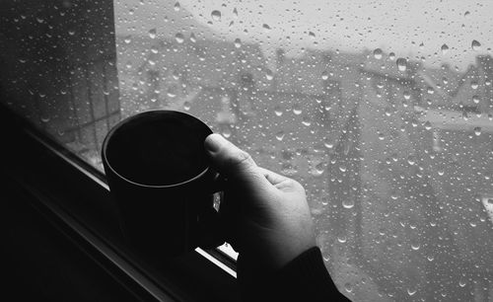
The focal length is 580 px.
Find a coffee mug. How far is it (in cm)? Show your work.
Position in the image: (162, 182)
Edges: (148, 112), (176, 255)
Span in the image = sqrt((176 - 148)^2 + (255 - 112)^2) = 146 px
Physical span ≈ 11.0 cm
Distance from the camera = focal length * physical span / span in the image = 580 * 11.0 / 146 = 43.7 cm
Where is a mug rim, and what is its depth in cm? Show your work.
Position in the image: (134, 117)
Edges: (103, 142), (209, 167)
Span in the image = sqrt((209 - 103)^2 + (167 - 142)^2) = 109 px
Physical span ≈ 8.0 cm
Distance from the camera = focal length * physical span / span in the image = 580 * 8.0 / 109 = 42.6 cm
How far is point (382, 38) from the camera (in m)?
0.56
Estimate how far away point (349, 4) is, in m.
0.57
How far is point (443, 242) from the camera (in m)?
0.57
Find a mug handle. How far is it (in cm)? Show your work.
Position in the image: (212, 218)
Edges: (208, 249), (218, 173)
Span in the image = sqrt((218 - 208)^2 + (249 - 173)^2) = 77 px
Physical span ≈ 6.2 cm
Distance from the camera = focal length * physical span / span in the image = 580 * 6.2 / 77 = 46.7 cm
